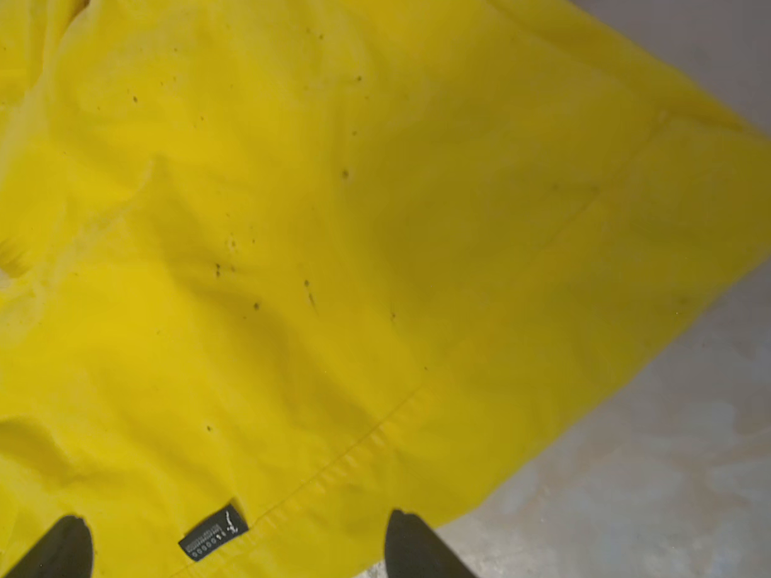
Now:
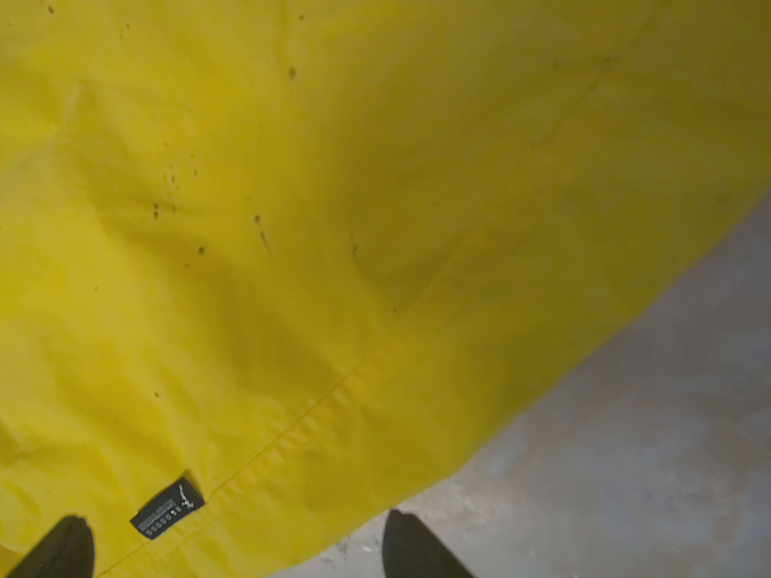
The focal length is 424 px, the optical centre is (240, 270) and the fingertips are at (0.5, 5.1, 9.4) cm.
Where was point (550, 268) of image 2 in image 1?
[554, 342]
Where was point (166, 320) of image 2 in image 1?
[226, 364]
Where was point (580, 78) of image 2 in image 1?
[574, 199]
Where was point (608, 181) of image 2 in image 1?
[599, 277]
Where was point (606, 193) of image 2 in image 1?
[598, 286]
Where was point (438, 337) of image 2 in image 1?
[462, 392]
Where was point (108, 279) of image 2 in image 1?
[175, 325]
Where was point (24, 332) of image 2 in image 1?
[87, 366]
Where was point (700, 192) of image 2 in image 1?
[669, 292]
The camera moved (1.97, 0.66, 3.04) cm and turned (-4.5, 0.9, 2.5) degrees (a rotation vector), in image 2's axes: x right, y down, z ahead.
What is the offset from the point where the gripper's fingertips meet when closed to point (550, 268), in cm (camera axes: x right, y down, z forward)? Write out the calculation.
Match in image 1: (554, 342)
Lens distortion: small, but non-square pixels can throw off triangulation
Depth by eye ≈ 11.0 cm
Right of the camera = (x − centre x) × depth ÷ focal length = (550 − 240) × 11.0 ÷ 424 = 8.0 cm
Down from the camera = (y − centre y) × depth ÷ focal length = (268 − 270) × 11.0 ÷ 424 = -0.1 cm
From the fingertips = (right, down, depth) − fingertips = (8.0, -0.1, 11.0) − (0.5, 5.1, 9.4) = (7.5, -5.2, 1.6) cm
Between the fingers? no
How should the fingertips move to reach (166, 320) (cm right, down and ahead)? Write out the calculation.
Match in image 1: (226, 364)
Lens distortion: small
Corrected for the turn = (226, 364) rotated by (4.5, -0.9, -2.5) degrees = (223, 330)
Disparity in x = 223 − 166 = 57 px
Pixels from centre = 223 − 240 = -17 px
Depth = (focal length × move right − pixels from centre × move ahead) ÷ disparity = (424 × 1.97 − (-17) × 3.04) ÷ 57 = (835.28 − (-51.68)) ÷ 57 = 886.96 ÷ 57 = 15.6 cm
Right of the camera = (x − centre x) × depth ÷ focal length = (166 − 240) × 15.6 ÷ 424 = -2.7 cm
Down from the camera = (y − centre y) × depth ÷ focal length = (320 − 270) × 15.6 ÷ 424 = 1.8 cm
From the fingertips = (right, down, depth) − fingertips = (-2.7, 1.8, 15.6) − (0.5, 5.1, 9.4) = (-3.2, -3.3, 6.2) cm
Between the fingers? no
